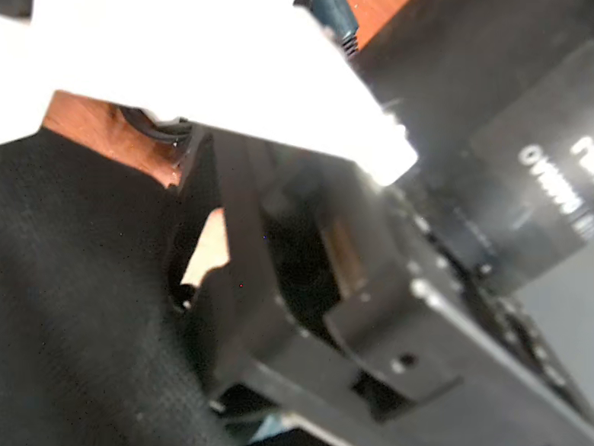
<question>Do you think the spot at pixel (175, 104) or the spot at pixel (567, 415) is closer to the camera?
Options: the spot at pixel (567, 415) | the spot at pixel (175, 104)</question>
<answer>the spot at pixel (175, 104)</answer>
